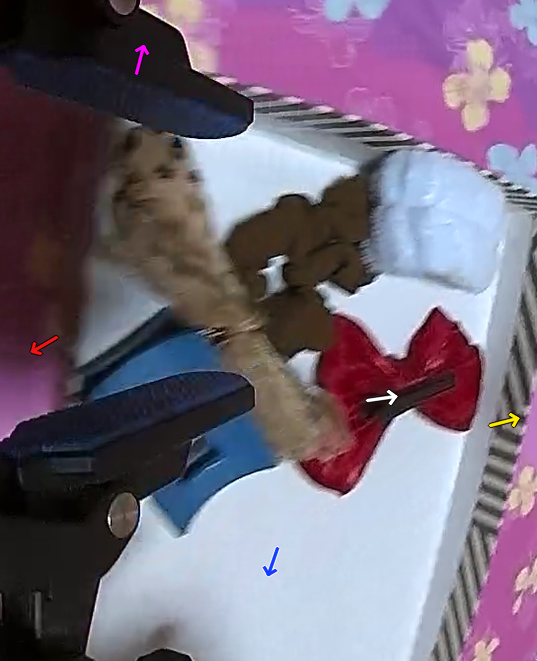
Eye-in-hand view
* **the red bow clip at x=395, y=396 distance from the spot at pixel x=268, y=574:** 104 mm
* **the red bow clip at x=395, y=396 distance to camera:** 264 mm
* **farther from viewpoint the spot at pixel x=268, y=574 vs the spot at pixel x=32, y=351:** The spot at pixel x=268, y=574
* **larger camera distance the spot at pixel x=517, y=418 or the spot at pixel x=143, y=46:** The spot at pixel x=517, y=418
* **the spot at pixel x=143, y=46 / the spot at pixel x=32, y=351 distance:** 140 mm
